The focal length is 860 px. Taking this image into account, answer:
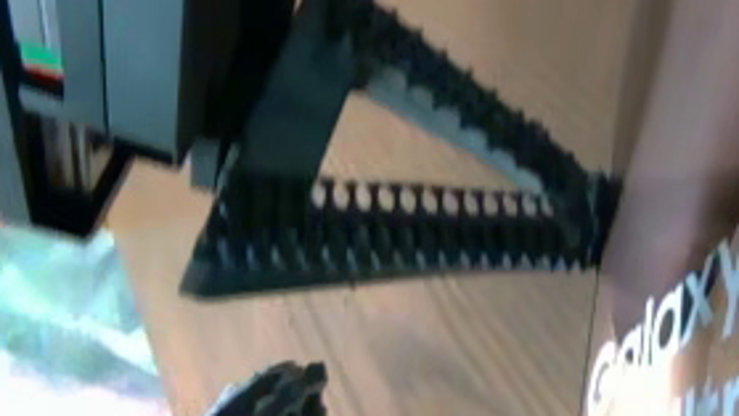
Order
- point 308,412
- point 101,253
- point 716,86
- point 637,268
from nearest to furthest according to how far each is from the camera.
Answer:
point 308,412
point 716,86
point 637,268
point 101,253

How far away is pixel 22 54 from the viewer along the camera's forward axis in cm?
10.2

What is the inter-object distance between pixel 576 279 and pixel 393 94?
4.87 inches

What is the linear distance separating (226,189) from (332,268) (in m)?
0.023

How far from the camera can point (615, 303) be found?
14.5 centimetres

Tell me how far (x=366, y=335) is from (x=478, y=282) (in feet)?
0.298

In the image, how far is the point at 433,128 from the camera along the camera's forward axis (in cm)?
17.2

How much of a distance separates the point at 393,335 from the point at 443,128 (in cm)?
21.3

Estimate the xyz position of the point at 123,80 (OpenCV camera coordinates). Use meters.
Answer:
(-0.026, -0.014, 0.101)

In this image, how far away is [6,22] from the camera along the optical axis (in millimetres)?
98

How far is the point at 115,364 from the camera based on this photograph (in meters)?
0.988

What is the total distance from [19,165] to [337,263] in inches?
2.17

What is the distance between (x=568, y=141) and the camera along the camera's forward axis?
0.268 meters

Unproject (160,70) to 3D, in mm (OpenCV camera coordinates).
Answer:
(-22, -15, 97)

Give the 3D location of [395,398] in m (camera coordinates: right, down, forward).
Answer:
(0.013, 0.078, 0.369)

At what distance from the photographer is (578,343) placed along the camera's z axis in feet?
0.873

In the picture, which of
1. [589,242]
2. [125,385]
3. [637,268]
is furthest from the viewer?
[125,385]

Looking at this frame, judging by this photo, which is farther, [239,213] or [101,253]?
[101,253]

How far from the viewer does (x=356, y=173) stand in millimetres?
385

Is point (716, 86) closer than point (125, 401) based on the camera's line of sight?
Yes

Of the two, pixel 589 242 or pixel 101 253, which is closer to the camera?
pixel 589 242

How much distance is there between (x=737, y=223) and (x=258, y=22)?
8.8cm

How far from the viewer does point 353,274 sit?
0.157m
